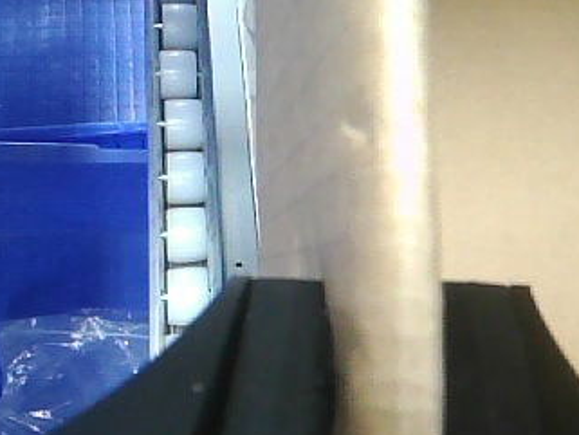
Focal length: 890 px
**Less than 48 inches from the camera: is that where the roller track seen at (x=188, y=114) is? Yes or no?**
Yes.

**What is the distance between the camera and the point at (x=330, y=419), in inches? Round it.**
About 4 inches.

**Work out whether the point at (x=547, y=42) or the point at (x=278, y=253) is the more distant one.**
The point at (x=547, y=42).

**What's the depth to the point at (x=471, y=130), in inches? Round it.**
About 13 inches.

